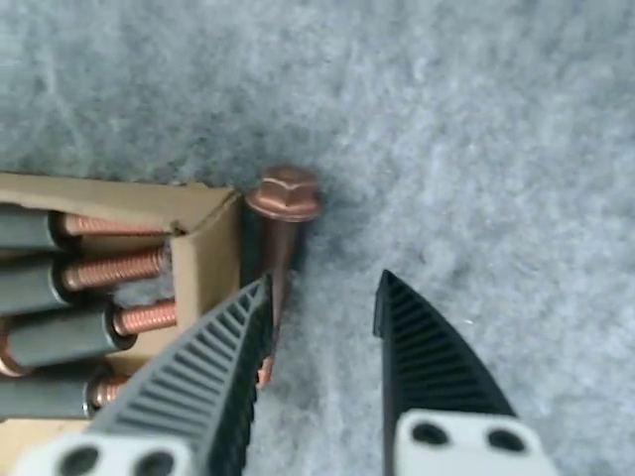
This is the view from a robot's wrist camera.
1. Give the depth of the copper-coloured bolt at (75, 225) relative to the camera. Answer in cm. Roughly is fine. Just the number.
13
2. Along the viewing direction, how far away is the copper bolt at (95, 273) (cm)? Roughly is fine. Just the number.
13
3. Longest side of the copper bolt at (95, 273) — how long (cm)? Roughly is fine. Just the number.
3
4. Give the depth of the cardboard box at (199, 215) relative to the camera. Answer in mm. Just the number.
109
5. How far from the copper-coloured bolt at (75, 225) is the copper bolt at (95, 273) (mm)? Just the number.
15
